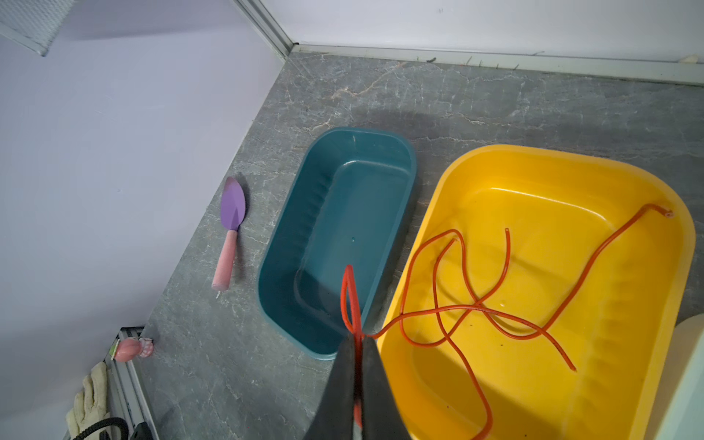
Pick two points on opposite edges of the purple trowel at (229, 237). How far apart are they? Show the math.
Actual size ≈ 20.2 cm
Opposite edges: (223, 290), (236, 180)
Size in pixels = √((236 - 223)² + (290 - 180)²) = 111 px
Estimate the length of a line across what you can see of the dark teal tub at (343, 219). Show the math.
Actual size ≈ 24.3 cm
Opposite edges: (299, 345), (377, 131)
Size in pixels = √((377 - 299)² + (345 - 131)²) = 228 px
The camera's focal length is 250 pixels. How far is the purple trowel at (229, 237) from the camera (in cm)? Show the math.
Depth = focal length · actual size / size in pixels = 250 · 20.2 / 111 = 45.5 cm
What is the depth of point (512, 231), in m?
0.252
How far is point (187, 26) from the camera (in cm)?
46.1
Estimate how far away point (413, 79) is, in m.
0.372
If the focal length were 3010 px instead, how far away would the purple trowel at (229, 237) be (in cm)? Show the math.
Depth = focal length · actual size / size in pixels = 3010 · 20.2 / 111 = 547.8 cm
